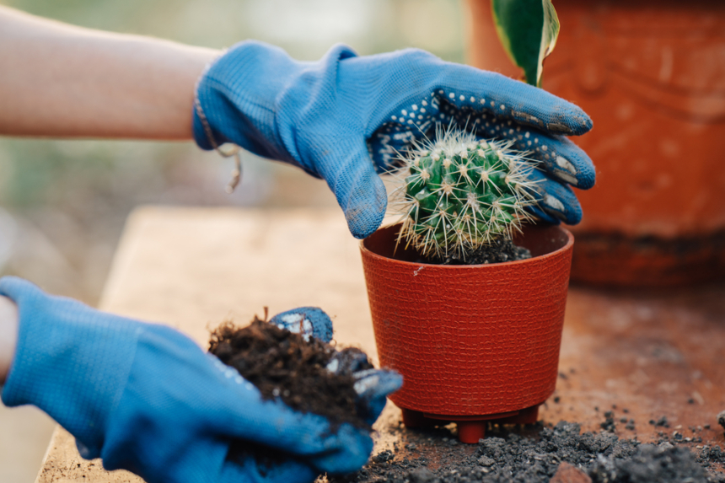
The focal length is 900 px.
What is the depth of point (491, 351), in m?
0.44
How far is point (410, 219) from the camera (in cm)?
45.3
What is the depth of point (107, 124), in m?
0.57
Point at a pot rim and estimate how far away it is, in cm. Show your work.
Pixel: (473, 266)
Edges: (363, 254), (571, 248)
Apparent size = √((571 - 363)² + (254 - 248)²) = 208 px
Real size ≈ 10.6 cm
Depth = focal length · real size / apparent size = 900 · 10.6 / 208 = 45.9 cm
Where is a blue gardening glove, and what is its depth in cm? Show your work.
Pixel: (379, 119)
Edges: (197, 99), (588, 159)
Apparent size = √((588 - 197)² + (159 - 99)²) = 396 px
Real size ≈ 21.5 cm
Depth = focal length · real size / apparent size = 900 · 21.5 / 396 = 48.9 cm
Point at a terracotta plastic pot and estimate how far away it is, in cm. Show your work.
Pixel: (469, 330)
Edges: (373, 324), (560, 333)
Apparent size = √((560 - 373)² + (333 - 324)²) = 187 px
Real size ≈ 9.2 cm
Depth = focal length · real size / apparent size = 900 · 9.2 / 187 = 44.3 cm
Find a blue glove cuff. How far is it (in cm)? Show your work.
Pixel: (244, 99)
Edges: (232, 142), (260, 42)
Apparent size = √((260 - 232)² + (142 - 42)²) = 104 px
Real size ≈ 6.0 cm
Depth = focal length · real size / apparent size = 900 · 6.0 / 104 = 51.9 cm
